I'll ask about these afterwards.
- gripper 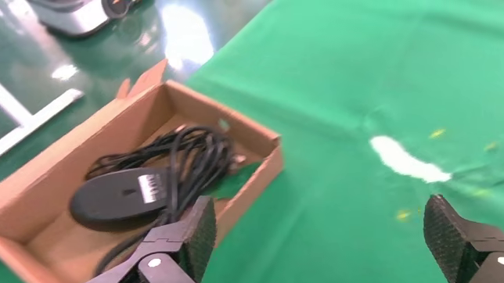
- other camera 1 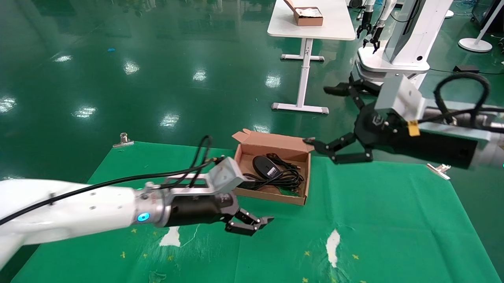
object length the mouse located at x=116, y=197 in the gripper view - 9.1 cm
